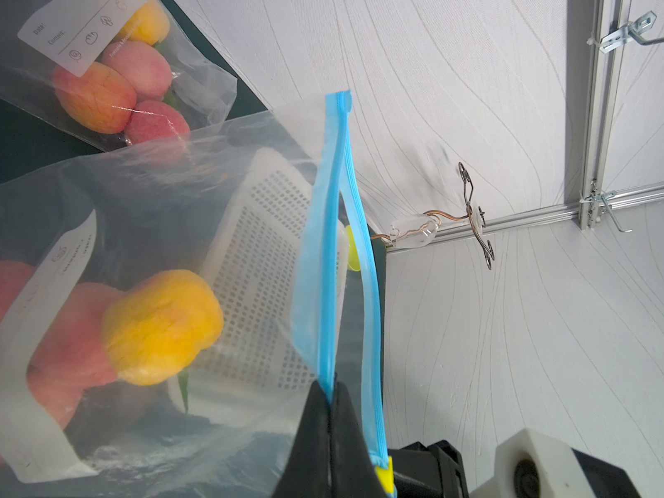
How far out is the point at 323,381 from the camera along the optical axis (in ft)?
0.227

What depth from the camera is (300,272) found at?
86 mm

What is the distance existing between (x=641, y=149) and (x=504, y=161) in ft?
0.841

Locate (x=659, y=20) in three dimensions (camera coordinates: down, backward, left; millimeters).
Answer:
(-313, -397, -479)

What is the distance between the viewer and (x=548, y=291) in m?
0.750

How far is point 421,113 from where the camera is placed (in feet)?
1.943

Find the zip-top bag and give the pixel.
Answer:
(118, 452)

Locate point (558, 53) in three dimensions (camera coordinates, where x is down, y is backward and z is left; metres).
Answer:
(-0.308, -0.459, -0.382)

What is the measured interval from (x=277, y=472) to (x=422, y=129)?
64.5 centimetres

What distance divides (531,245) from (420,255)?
1.090ft

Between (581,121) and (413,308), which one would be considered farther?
(413,308)

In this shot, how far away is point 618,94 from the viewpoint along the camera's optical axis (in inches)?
19.60

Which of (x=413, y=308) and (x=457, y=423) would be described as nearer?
(x=457, y=423)

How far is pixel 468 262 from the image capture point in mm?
904

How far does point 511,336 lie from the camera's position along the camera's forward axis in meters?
0.755

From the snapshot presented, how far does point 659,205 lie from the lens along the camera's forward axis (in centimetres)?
69.6

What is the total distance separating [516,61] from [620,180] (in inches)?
17.42

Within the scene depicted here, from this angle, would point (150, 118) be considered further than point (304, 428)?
Yes
